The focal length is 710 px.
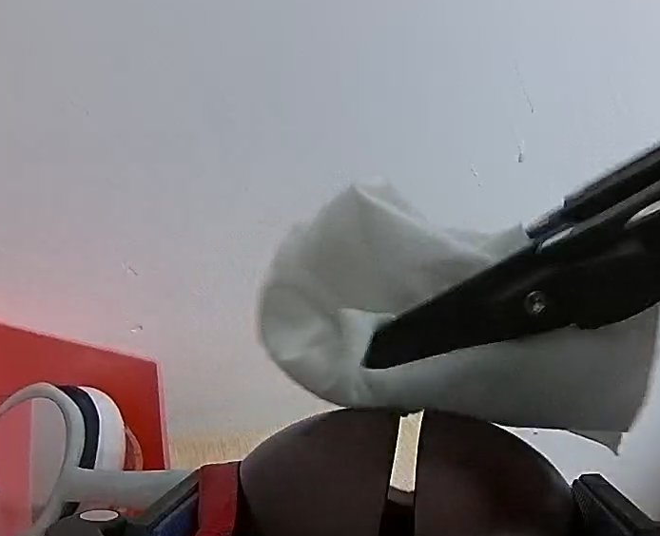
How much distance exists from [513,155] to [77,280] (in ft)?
0.801

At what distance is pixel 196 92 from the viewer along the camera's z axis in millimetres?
330

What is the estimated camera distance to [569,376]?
0.126 metres

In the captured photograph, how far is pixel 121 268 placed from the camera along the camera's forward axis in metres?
0.353

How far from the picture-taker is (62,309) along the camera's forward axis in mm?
353

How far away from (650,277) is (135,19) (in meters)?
0.275

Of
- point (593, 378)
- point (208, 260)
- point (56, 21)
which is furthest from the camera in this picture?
point (208, 260)

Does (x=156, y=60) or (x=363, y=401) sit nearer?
(x=363, y=401)

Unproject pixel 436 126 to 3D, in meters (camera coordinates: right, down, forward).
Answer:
(0.055, -0.075, 0.370)

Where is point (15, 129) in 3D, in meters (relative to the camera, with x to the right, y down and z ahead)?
(-0.150, -0.067, 0.313)

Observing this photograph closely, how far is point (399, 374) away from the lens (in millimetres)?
135

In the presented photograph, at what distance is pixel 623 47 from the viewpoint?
38.5 centimetres

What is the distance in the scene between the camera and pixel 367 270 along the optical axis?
0.137m

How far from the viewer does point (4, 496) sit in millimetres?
315

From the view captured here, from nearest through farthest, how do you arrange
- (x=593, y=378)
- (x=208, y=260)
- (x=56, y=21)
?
(x=593, y=378) < (x=56, y=21) < (x=208, y=260)

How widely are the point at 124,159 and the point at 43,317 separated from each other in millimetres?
94

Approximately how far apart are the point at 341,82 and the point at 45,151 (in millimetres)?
149

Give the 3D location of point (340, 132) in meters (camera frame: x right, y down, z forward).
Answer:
(0.005, -0.068, 0.357)

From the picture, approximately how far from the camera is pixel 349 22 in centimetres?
33.8

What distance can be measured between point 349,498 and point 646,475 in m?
0.540

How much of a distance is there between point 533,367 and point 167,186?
0.828 ft

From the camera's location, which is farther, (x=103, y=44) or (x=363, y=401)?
(x=103, y=44)

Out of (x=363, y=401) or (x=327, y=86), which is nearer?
(x=363, y=401)
